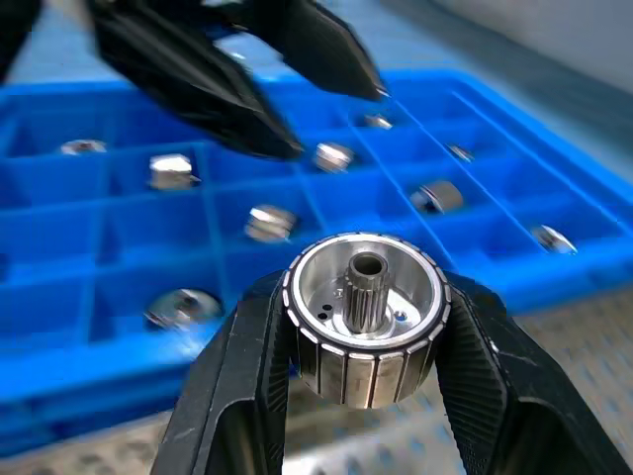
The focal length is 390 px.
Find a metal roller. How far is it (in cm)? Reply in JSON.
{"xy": [368, 297], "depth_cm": 7.7}
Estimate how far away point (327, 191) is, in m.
0.240
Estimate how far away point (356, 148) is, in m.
0.274
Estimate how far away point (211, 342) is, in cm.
6.8
